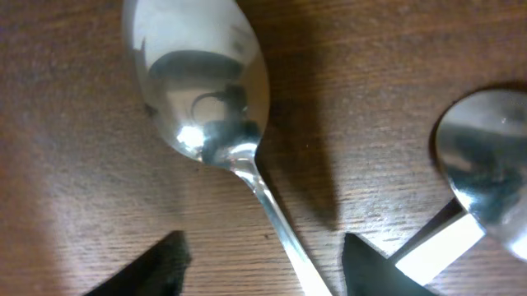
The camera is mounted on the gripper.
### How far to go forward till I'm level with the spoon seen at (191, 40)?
Roughly 1cm.

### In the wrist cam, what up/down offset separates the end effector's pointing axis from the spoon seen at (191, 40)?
Up: 7cm.

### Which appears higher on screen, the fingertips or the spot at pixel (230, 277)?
The fingertips.

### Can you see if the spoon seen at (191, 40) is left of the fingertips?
Yes.

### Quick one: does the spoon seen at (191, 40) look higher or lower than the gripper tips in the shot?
Higher.

